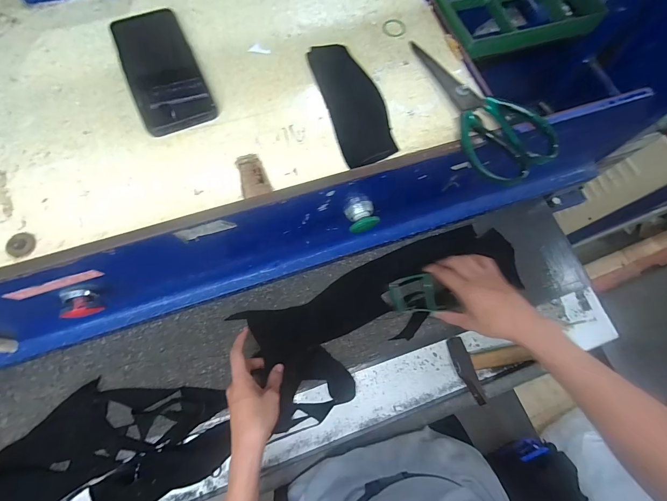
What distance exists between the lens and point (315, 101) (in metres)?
0.357

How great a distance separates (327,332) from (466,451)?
0.981 feet

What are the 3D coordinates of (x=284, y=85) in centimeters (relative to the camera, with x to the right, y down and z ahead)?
(-5.6, -19.0, 36.3)

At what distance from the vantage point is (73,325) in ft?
1.418

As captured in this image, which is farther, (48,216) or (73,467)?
(73,467)

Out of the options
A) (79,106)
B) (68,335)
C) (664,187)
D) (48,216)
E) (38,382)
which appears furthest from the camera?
(664,187)

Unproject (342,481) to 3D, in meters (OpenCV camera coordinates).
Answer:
(0.012, 0.305, 0.418)

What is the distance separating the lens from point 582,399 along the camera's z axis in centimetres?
37.2

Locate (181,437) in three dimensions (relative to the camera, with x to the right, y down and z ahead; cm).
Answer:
(-24.3, 29.8, 50.3)

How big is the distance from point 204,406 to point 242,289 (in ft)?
0.667

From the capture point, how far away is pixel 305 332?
21.94 inches

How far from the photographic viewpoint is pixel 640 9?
0.446 metres

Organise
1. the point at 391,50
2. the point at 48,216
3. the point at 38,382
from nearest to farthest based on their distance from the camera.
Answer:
1. the point at 48,216
2. the point at 391,50
3. the point at 38,382

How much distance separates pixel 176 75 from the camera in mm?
350

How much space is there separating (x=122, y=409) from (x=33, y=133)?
1.350ft

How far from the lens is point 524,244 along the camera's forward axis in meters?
0.637

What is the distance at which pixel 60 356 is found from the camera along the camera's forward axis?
0.518m

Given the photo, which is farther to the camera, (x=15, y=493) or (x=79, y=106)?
(x=15, y=493)

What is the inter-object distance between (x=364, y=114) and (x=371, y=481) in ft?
1.446

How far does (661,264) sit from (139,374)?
234.2cm

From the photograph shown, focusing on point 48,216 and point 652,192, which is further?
point 652,192

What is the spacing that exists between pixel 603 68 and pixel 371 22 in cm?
41.2

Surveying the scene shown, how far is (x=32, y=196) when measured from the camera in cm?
30.2
